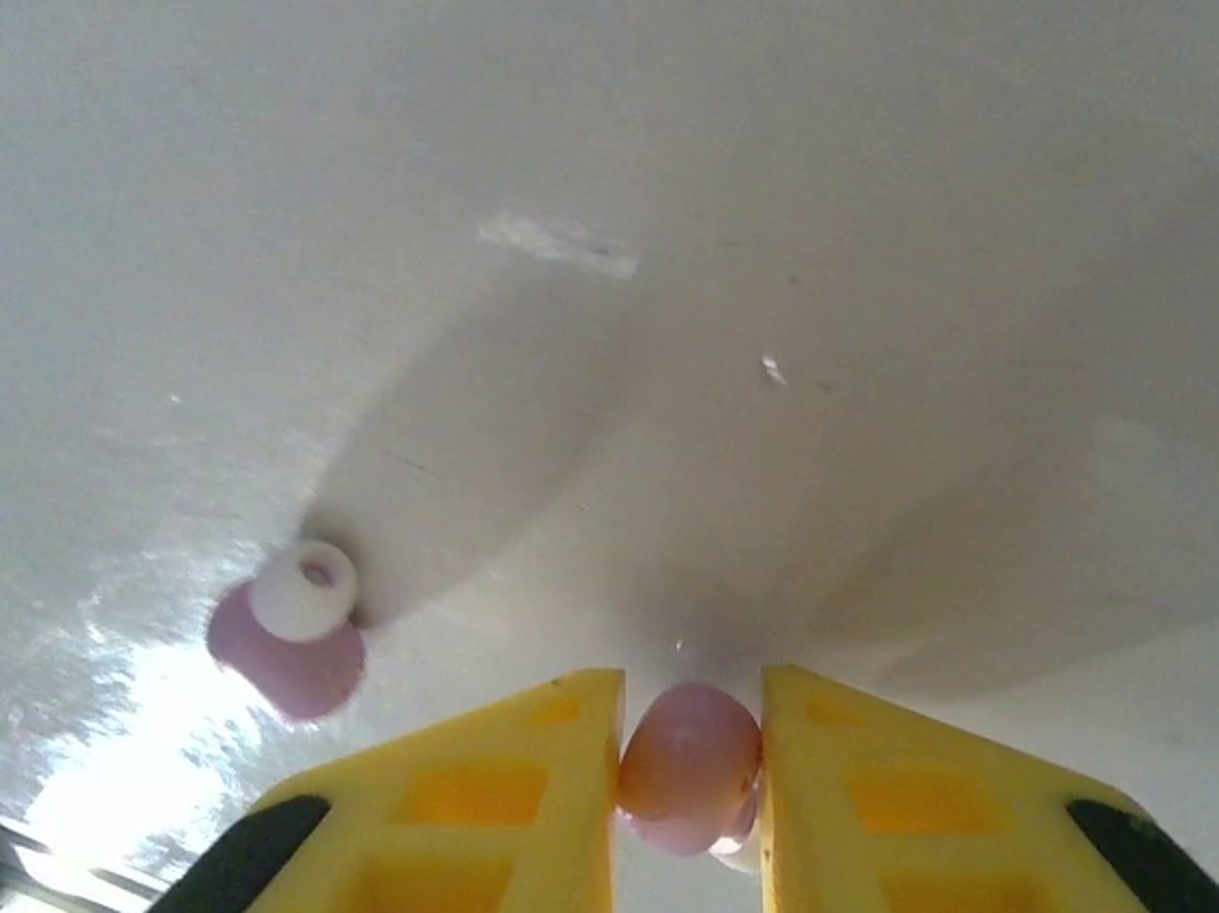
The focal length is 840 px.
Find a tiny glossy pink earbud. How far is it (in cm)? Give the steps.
Location: (690, 749)
Endpoints: (682, 854), (697, 681)
Size in pixels = sqrt((697 - 682)^2 + (854 - 681)^2) = 174 px
True size: about 1.7 cm
Distance = focal length * true size / size in pixels = 840 * 1.7 / 174 = 8.2 cm
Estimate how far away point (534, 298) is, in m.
0.078
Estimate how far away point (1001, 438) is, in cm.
7.3
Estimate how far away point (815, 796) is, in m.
0.064
